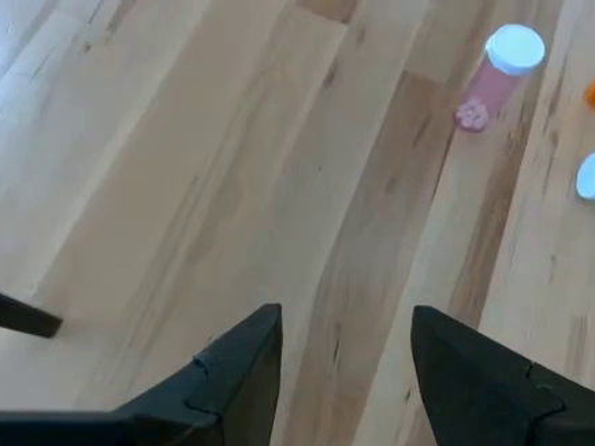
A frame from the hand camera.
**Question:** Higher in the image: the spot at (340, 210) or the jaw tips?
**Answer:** The spot at (340, 210).

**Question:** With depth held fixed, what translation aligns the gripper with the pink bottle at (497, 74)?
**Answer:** Right: 8.2 cm and up: 6.3 cm.

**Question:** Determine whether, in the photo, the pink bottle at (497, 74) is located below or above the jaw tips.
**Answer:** Above.

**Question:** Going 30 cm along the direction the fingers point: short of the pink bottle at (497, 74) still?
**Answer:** No.

